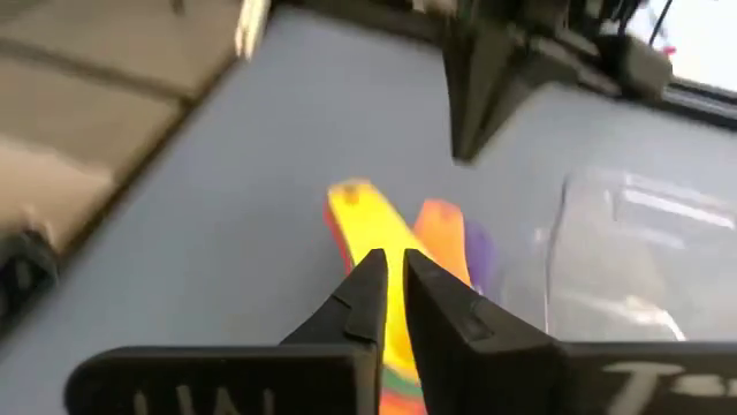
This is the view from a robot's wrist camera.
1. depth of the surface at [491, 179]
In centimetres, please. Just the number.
31.9
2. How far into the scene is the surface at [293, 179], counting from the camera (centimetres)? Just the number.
28.7
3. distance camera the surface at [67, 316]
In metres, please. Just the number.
0.207
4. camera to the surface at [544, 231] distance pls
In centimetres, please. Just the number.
29.5
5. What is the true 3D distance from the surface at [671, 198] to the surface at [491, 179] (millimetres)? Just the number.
177
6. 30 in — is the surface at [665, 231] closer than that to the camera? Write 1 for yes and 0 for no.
1
